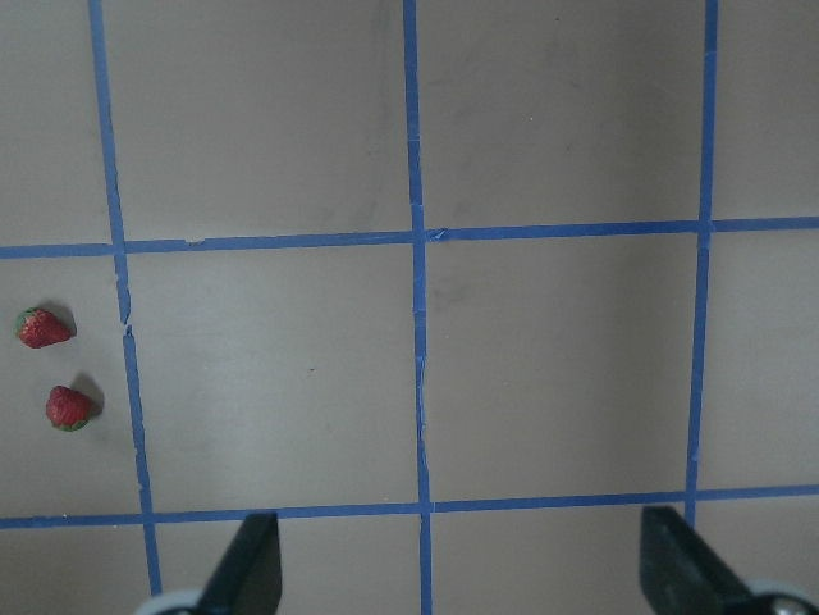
Relative to the gripper's fingertips, the strawberry at pixel (39, 327) is positioned 31 cm to the left, 1 cm up and 31 cm forward.
